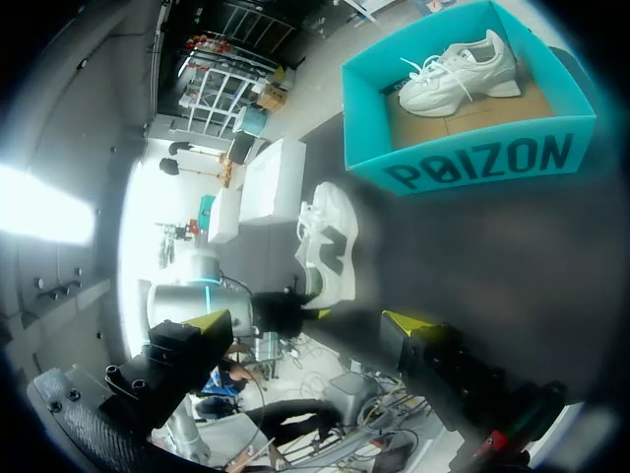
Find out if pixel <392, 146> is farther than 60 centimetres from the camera no
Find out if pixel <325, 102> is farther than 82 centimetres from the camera yes
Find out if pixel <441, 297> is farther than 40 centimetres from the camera no
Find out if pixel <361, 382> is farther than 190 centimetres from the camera no
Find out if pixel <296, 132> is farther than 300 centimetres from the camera no
